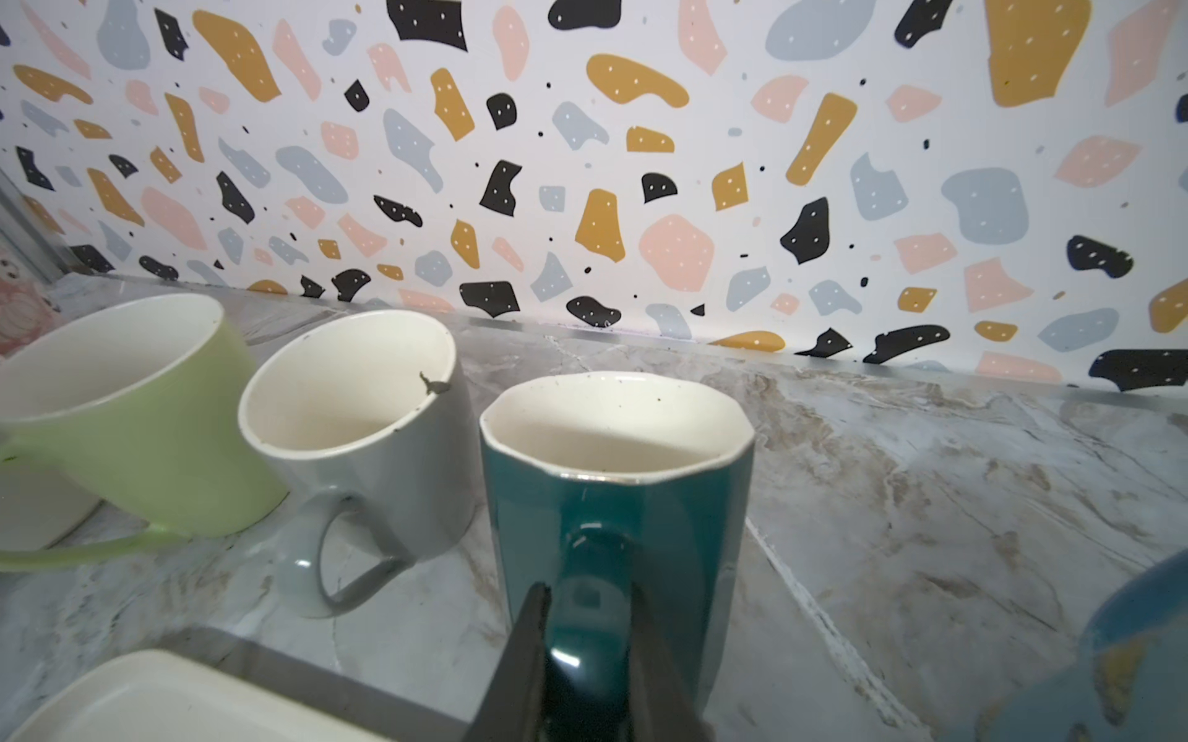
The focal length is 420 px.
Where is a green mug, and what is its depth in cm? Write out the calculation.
Location: (175, 382)
Edge pixels: (99, 312), (146, 549)
Apparent size = √((146 - 99)² + (549 - 312)²) = 242 px
Real size ≈ 11.0 cm
Distance = focal length × real size / apparent size = 420 × 11.0 / 242 = 19.1 cm
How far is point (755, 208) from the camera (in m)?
0.29
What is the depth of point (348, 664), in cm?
18.4
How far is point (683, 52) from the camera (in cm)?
25.2
